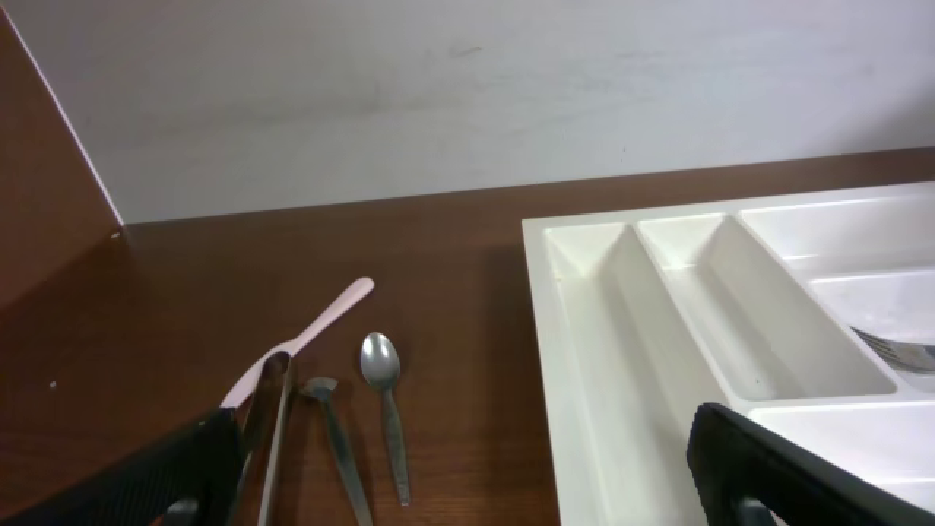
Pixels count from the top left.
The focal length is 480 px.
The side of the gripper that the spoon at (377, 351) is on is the left.
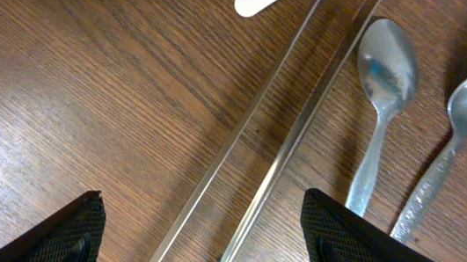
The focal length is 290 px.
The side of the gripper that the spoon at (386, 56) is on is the right.
